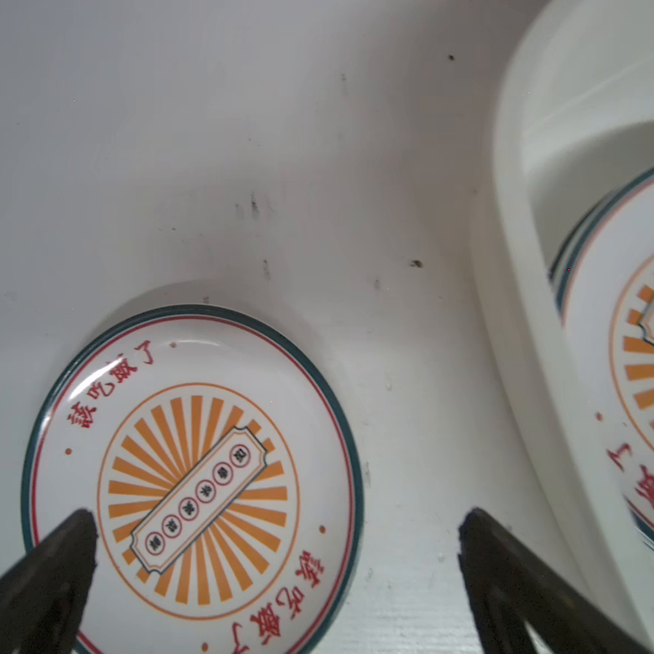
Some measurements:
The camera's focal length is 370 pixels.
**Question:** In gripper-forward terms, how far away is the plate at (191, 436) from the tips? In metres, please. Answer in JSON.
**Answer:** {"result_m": 0.097}

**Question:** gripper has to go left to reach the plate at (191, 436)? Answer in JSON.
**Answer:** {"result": true}

